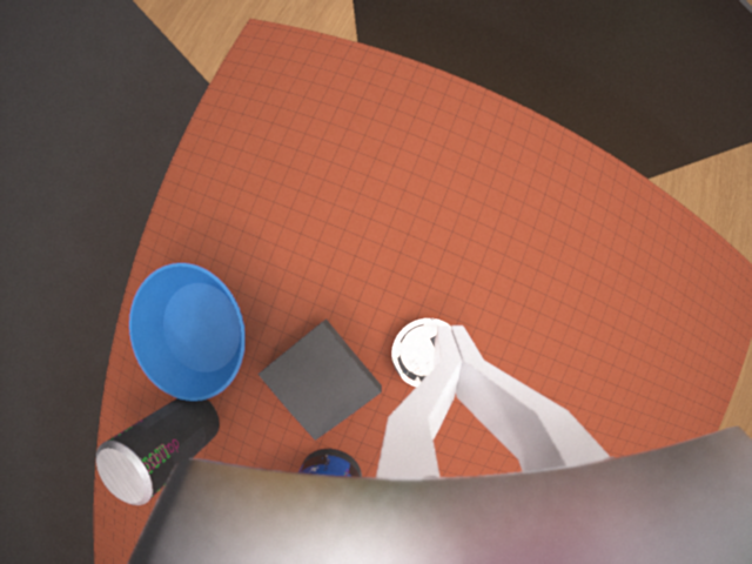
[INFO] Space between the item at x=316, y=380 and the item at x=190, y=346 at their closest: 1.8 cm
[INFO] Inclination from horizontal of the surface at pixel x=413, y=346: 0°
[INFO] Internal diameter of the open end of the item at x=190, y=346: 11.4 cm
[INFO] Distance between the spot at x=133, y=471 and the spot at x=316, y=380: 16.6 cm
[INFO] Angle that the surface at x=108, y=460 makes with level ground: 0°
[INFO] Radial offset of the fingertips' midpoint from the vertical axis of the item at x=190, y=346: 19.4 cm
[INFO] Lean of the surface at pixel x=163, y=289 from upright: 26°
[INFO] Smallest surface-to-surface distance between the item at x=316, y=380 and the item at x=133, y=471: 6.9 cm
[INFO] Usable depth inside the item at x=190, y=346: 3.4 cm
